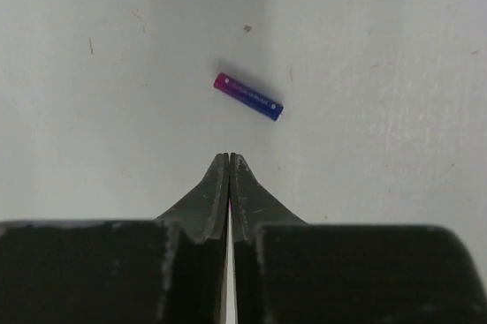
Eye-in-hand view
Question: Going 3 centimeters along the direction the fingers point: short of the purple battery at pixel (225,84) still?
Answer: yes

Question: what sideways move puts the gripper in line with the purple battery at pixel (225,84)? In centimetres, please. Digits only. Positive means right.
Answer: -0.3

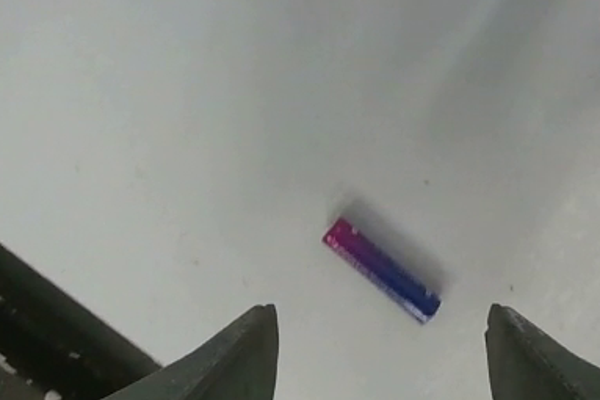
Question: Going 6 centimeters along the direction the fingers point: short of the purple battery at pixel (345,239) still?
Answer: no

Question: what sideways move puts the gripper in line with the purple battery at pixel (345,239)? In centimetres, please. Digits only. Positive means right.
Answer: -1.2

